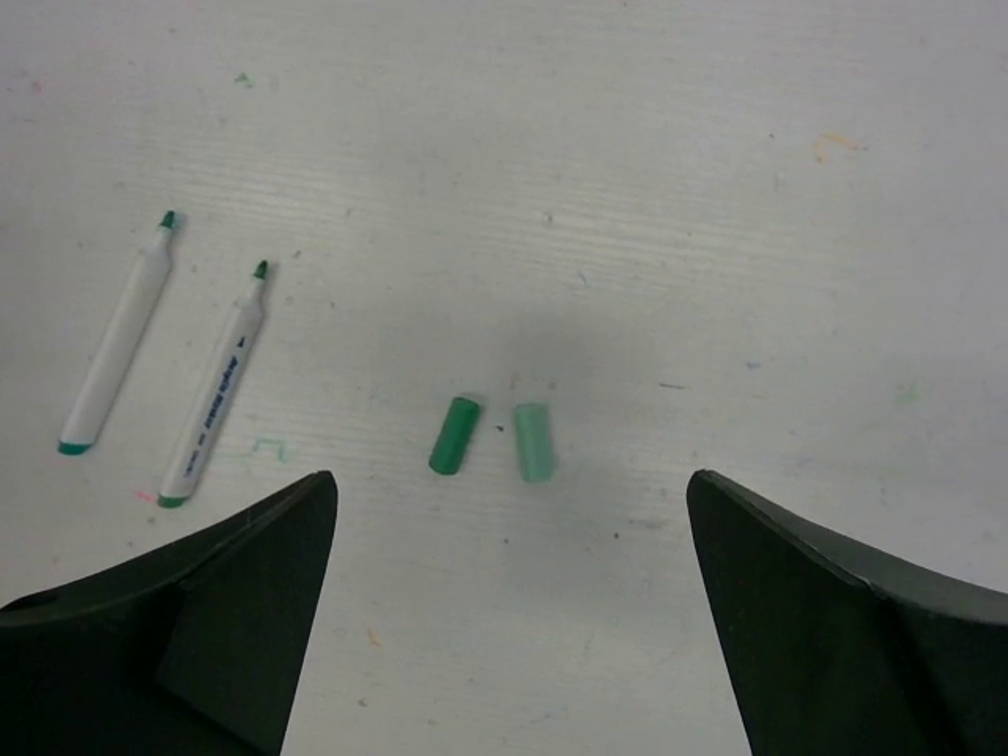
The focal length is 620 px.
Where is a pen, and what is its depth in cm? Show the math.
Position in the image: (229, 361)
Endpoints: (170, 508), (267, 263)
Span in the image = sqrt((267 - 170)**2 + (508 - 263)**2) = 264 px
Real span ~ 11.0 cm
Depth = focal length * real span / span in the image = 620 * 11.0 / 264 = 25.8 cm
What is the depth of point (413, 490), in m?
0.260
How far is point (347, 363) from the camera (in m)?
0.254
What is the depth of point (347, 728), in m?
0.278
